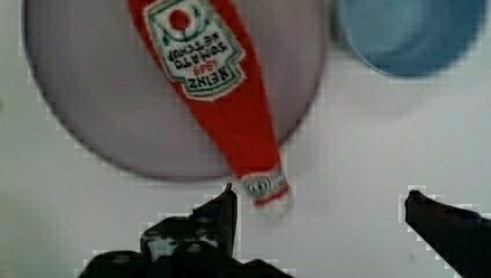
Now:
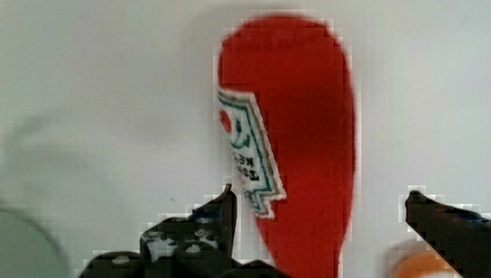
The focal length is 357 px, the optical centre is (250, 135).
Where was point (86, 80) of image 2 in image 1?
out of view
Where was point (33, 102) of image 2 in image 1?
out of view
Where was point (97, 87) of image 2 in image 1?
out of view
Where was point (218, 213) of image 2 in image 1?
on the gripper
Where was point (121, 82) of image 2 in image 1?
out of view
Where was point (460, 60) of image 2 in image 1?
out of view
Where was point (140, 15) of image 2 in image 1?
out of view
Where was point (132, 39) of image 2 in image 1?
out of view
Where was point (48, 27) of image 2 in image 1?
out of view
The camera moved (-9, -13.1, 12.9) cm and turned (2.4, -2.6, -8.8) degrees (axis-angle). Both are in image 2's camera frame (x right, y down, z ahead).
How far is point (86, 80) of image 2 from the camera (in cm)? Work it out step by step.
In image 1: out of view, so can't triangulate
Estimated depth ≈ 21.1 cm
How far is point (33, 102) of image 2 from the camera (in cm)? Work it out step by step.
In image 1: out of view, so can't triangulate
Estimated depth ≈ 21.1 cm
